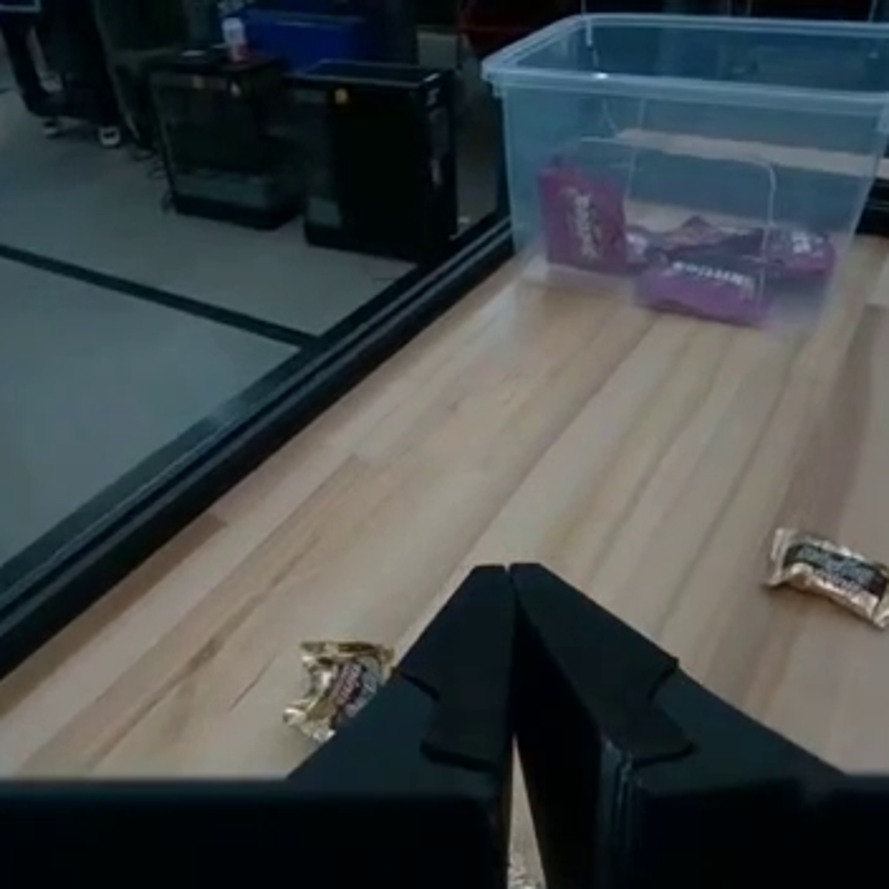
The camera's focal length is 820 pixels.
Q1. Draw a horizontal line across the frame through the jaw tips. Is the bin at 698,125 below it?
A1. no

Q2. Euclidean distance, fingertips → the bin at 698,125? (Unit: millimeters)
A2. approx. 435 mm

